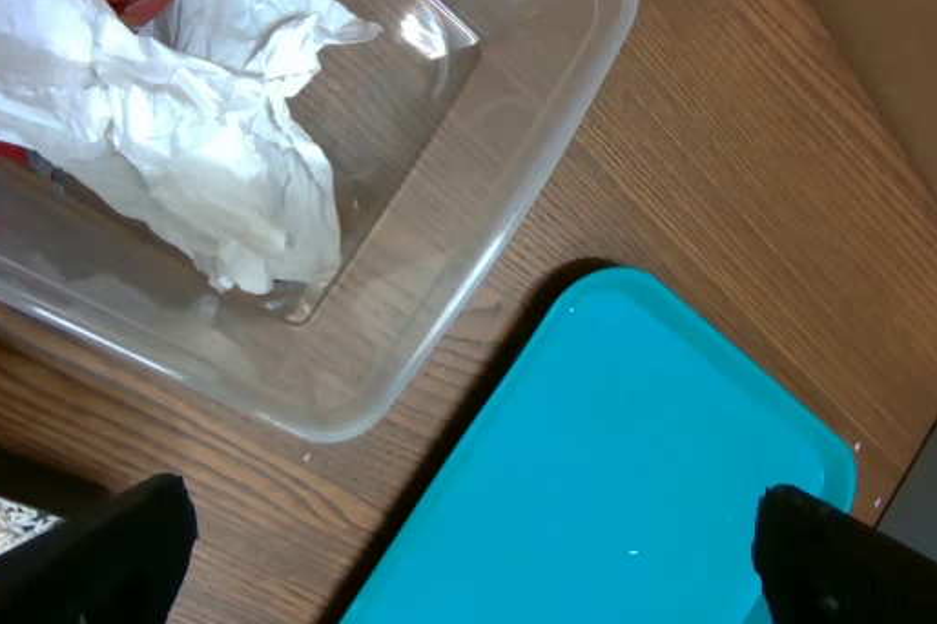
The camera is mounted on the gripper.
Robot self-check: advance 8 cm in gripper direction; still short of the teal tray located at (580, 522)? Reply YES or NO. YES
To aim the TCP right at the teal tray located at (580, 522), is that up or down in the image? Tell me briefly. In the picture, down.
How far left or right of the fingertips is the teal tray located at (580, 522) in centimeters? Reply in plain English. 6.3 cm to the right to line up with the teal tray located at (580, 522).
